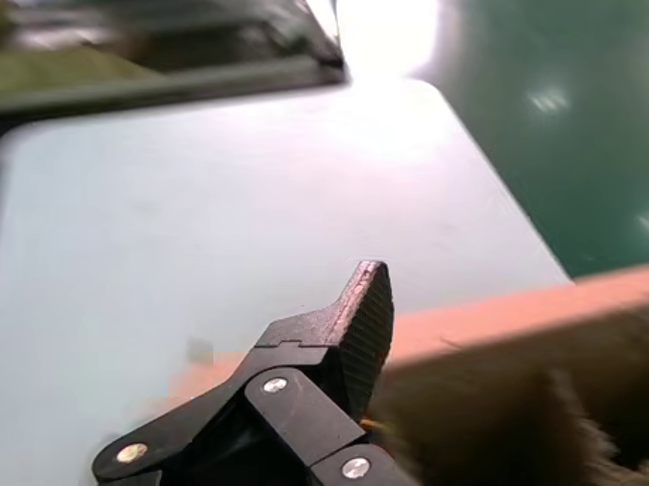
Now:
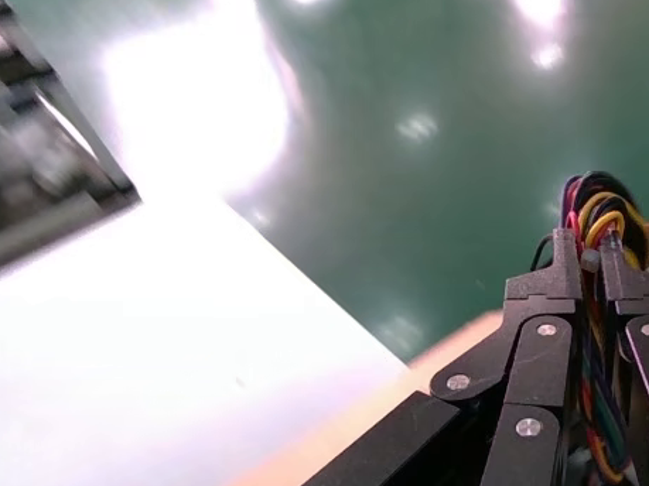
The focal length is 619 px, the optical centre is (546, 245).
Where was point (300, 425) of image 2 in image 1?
[483, 294]
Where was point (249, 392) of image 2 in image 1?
[448, 255]
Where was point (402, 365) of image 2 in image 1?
[568, 281]
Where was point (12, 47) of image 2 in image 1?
out of view
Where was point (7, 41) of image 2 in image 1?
out of view
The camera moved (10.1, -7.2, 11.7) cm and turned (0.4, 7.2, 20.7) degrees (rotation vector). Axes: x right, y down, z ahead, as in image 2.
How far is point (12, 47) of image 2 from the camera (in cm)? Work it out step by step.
Same point in image 1: out of view, so can't triangulate
Depth ≈ 106.7 cm
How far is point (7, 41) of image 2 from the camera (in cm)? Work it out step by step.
Same point in image 1: out of view, so can't triangulate
Depth ≈ 106.4 cm
